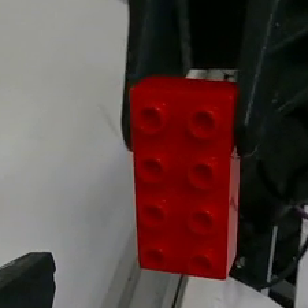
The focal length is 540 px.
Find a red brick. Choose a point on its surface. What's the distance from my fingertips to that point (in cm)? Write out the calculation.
Where the fingertips would meet: pixel (195, 270), depth ~ 14.9 cm
Red brick: pixel (184, 177), depth ~ 17.2 cm
Ahead = object depth - fingertip depth = 17.2 - 14.9 = 2.3 cm
Right of the fingertips ~ -0.5 cm
Down from the fingertips ~ -2.7 cm
Straight-line distance = sqrt(ahead**2 + right**2 + down**2) = sqrt(2.3**2 + (-0.5)**2 + (-2.7)**2) = 3.6 cm
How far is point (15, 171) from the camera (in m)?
0.48
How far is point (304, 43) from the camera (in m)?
0.21
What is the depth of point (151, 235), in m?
0.18
